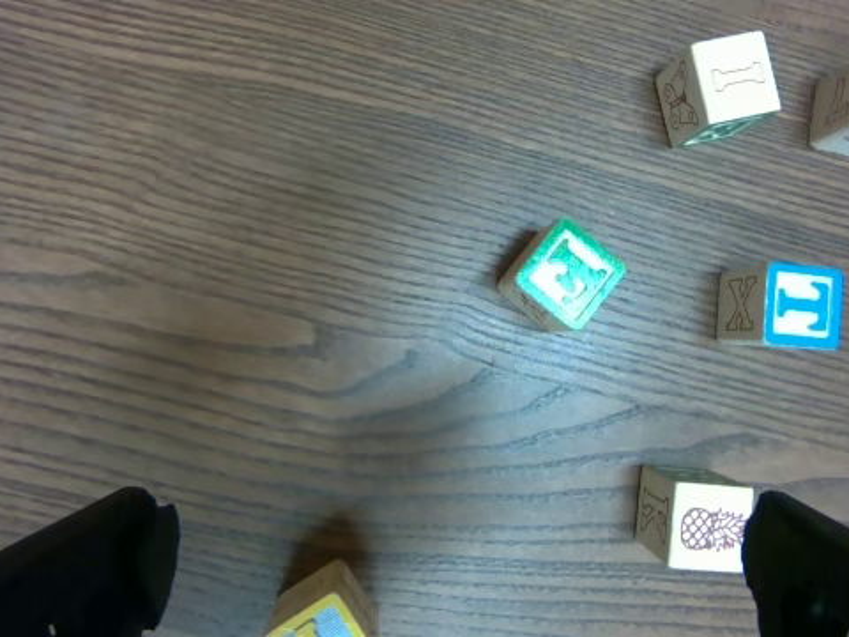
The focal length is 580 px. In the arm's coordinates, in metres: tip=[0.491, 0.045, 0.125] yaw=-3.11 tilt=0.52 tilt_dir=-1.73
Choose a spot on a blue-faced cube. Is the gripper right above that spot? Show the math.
Blue-faced cube: at (779, 298)
Where the gripper would land: (401, 425)
Gap right in the image ≈ 0.136 m
Gap up in the image ≈ 0.050 m
Image right, in the arm's axes = (cos(yaw), sin(yaw)) = (cos(-3.11), sin(-3.11)) = (-1.000, -0.032)
Image up, in the arm's axes = (-sin(yaw), cos(yaw)) = (0.032, -1.000)
Move = gap right × image right + gap up × image up = 0.136 × (-1.000, -0.032) + 0.050 × (0.032, -1.000) = (-0.134, -0.054) m
New position = tip + move = (0.491, 0.045) + (-0.134, -0.054) = (0.357, -0.009) m
Length of the move = √((-0.134)² + (-0.054)²) = 0.144 m
Lined up (within 0.02 m)? 0.144 ≥ 0.02, so no
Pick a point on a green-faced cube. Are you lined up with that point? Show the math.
Green-faced cube: at (563, 276)
Where the gripper would land: (401, 425)
Gap right in the image ≈ 0.055 m
Gap up in the image ≈ 0.055 m
Image right, in the arm's axes = (cos(yaw), sin(yaw)) = (cos(-3.11), sin(-3.11)) = (-1.000, -0.032)
Image up, in the arm's axes = (-sin(yaw), cos(yaw)) = (0.032, -1.000)
Move = gap right × image right + gap up × image up = 0.055 × (-1.000, -0.032) + 0.055 × (0.032, -1.000) = (-0.053, -0.057) m
New position = tip + move = (0.491, 0.045) + (-0.053, -0.057) = (0.438, -0.012) m
Length of the move = √((-0.053)² + (-0.057)²) = 0.078 m
Lined up (within 0.02 m)? 0.078 ≥ 0.02, so no
